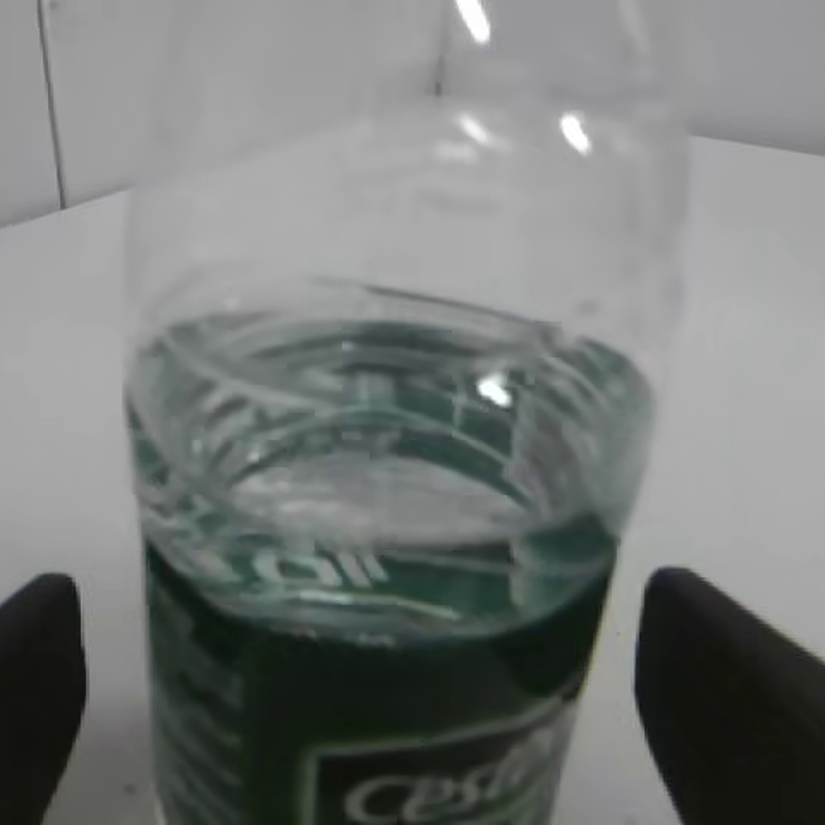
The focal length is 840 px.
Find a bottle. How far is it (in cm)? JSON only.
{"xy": [408, 205], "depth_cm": 43.4}
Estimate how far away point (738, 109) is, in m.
0.599
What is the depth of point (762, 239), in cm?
40.9
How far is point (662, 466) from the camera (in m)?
0.242
